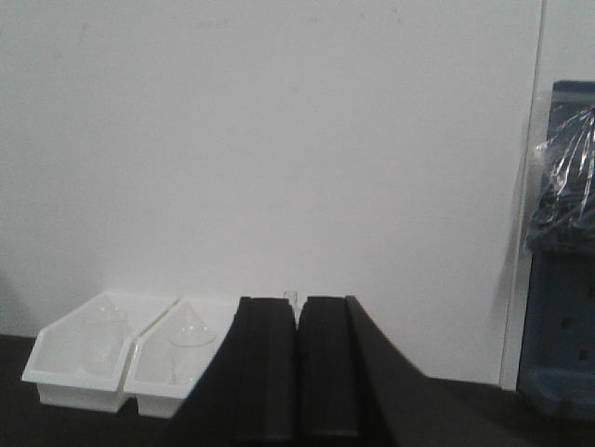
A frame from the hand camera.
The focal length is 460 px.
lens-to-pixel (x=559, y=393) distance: 72.9 centimetres
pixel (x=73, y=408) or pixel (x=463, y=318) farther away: pixel (x=463, y=318)
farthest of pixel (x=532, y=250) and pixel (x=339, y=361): pixel (x=532, y=250)
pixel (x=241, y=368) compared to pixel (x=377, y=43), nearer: pixel (x=241, y=368)
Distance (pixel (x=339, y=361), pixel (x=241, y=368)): 1.9 centimetres
